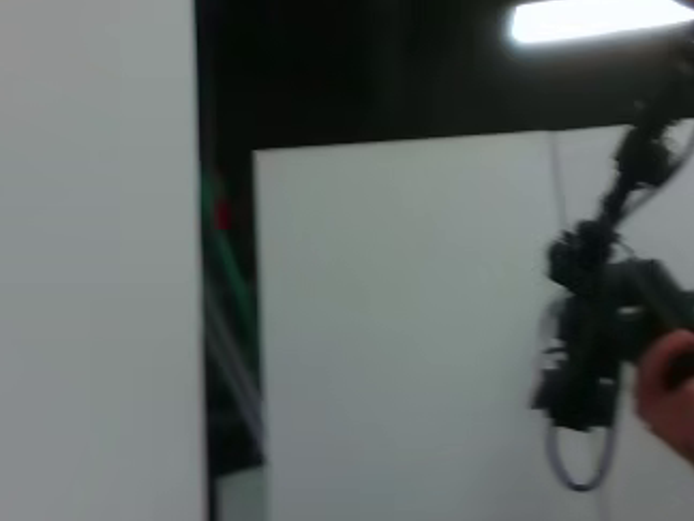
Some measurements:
Q: Which one's nearer, pixel (356, 324) or pixel (545, 80)?
A: pixel (356, 324)
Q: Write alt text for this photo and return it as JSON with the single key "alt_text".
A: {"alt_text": "Blurry view of a black mechanical arm with a looped cable and part of a hand in front of white panels, with a bright light above against a dark background."}
Q: What's the camera's distance to pixel (65, 71)? Use cm.
A: approx. 104cm
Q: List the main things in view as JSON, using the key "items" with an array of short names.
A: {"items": ["white panels", "black mechanical arm", "looped cable", "part of a hand", "bright overhead light", "green strip behind the panels"]}
Q: What is the depth value of the lit ceiling lamp at pixel (605, 13)? Use cm.
A: approx. 387cm
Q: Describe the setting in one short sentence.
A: It is a dim indoor space with plain white panels standing in front of a dark background.
